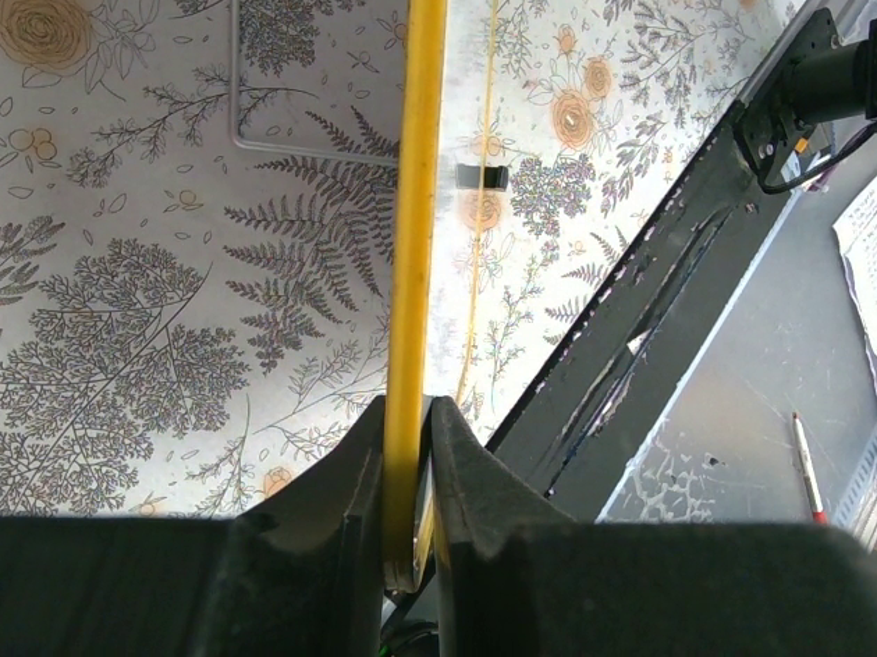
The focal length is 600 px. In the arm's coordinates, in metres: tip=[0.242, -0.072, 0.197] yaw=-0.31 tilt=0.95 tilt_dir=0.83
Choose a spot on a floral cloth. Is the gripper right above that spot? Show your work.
Floral cloth: pixel (112, 274)
Spot straight below the gripper: (231, 354)
Offset right in the image ≈ -0.056 m
Offset up in the image ≈ 0.040 m
Image right, in the arm's axes = (cos(yaw), sin(yaw)) = (cos(-0.31), sin(-0.31)) = (0.952, -0.305)
Image up, in the arm's axes = (-sin(yaw), cos(yaw)) = (0.305, 0.952)
Move = offset right * image right + offset up * image up = -0.056 * (0.952, -0.305) + 0.040 * (0.305, 0.952) = (-0.041, 0.055) m
Target = tip + move = (0.242, -0.072) + (-0.041, 0.055) = (0.201, -0.017) m
Distance to move = sqrt((-0.041)^2 + 0.055^2) = 0.069 m
Lined up (within 0.02 m)? 0.069 >= 0.02, so no
